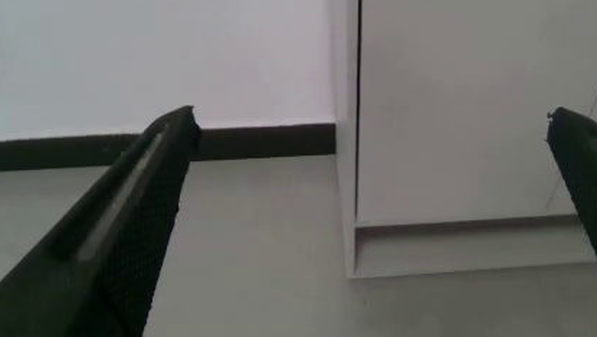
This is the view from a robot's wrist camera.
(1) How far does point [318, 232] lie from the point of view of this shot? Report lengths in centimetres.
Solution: 79.4 cm
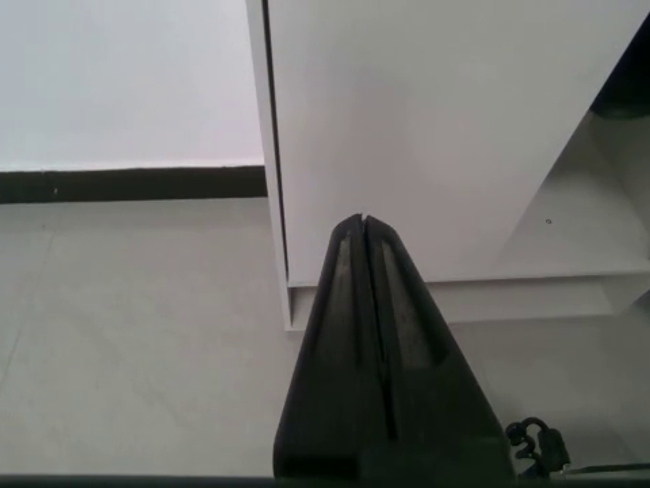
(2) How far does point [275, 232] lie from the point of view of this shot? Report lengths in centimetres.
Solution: 46.9 cm
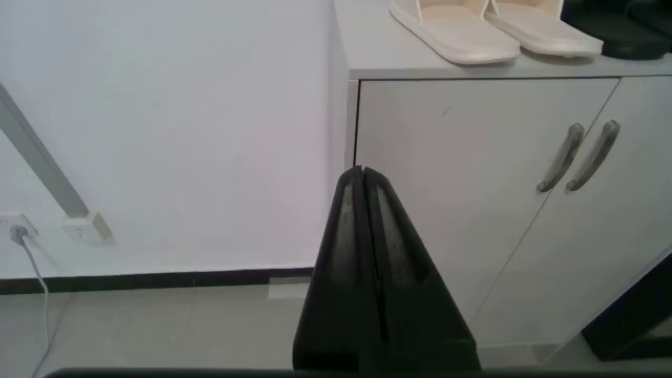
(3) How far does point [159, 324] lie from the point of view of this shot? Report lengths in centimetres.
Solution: 95.6 cm
